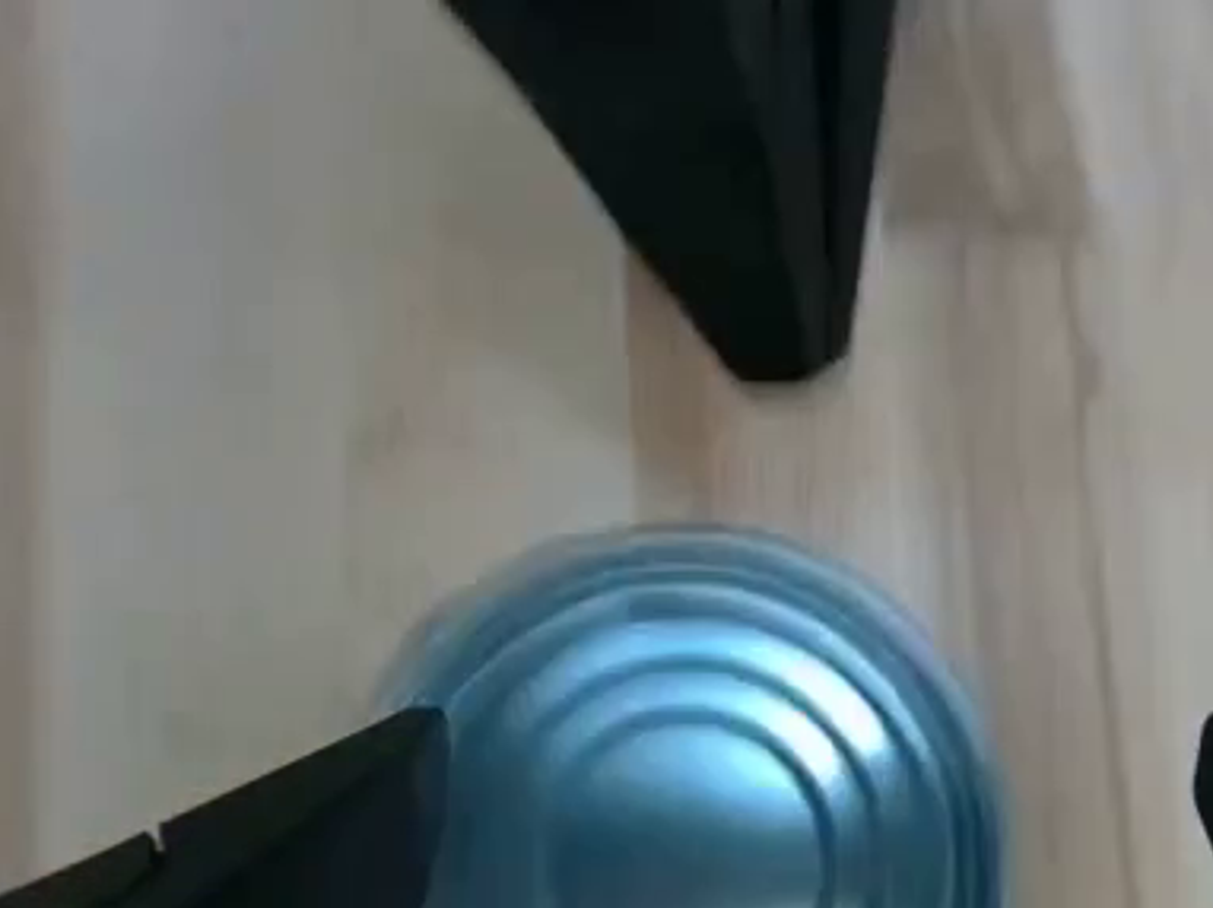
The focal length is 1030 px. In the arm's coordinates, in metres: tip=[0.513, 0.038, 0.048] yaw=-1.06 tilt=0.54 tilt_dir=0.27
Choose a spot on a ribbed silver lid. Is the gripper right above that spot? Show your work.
Ribbed silver lid: pixel (684, 839)
Going straight down, the gripper lands at: (794, 753)
Gap right in the image ≈ -0.014 m
Gap up in the image ≈ -0.011 m
Image right, in the arm's axes = (cos(yaw), sin(yaw)) = (cos(-1.06), sin(-1.06)) = (0.489, -0.872)
Image up, in the arm's axes = (-sin(yaw), cos(yaw)) = (0.872, 0.489)
Move = gap right · image right + gap up · image up = -0.014 · (0.489, -0.872) + (-0.011) · (0.872, 0.489) = (-0.016, 0.007) m
New position = tip + move = (0.513, 0.038) + (-0.016, 0.007) = (0.497, 0.045) m
Length of the move = √((-0.016)² + 0.007²) = 0.017 m
Lined up (within 0.02 m)? 0.017 < 0.02, so yes
